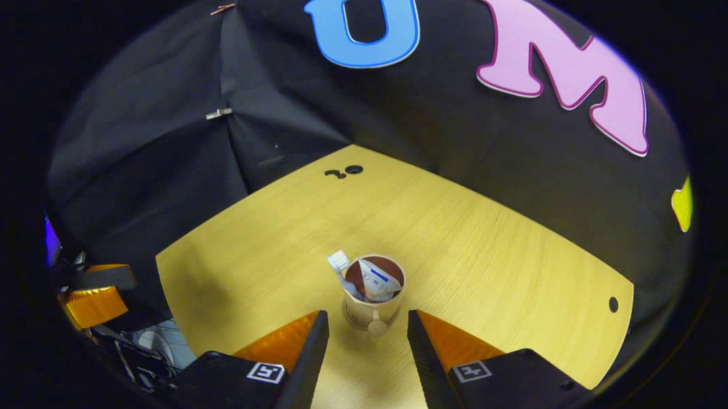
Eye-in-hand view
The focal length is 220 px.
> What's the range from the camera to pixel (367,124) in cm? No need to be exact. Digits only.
62
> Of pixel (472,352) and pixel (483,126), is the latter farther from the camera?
Yep
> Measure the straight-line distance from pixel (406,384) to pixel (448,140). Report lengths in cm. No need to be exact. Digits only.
54
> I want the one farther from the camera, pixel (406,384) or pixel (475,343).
pixel (406,384)
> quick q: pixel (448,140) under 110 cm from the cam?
Yep
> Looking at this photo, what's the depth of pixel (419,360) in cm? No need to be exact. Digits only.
9
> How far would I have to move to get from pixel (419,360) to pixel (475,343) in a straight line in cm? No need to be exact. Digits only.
3
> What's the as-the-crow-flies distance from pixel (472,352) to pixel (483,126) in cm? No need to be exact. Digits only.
45
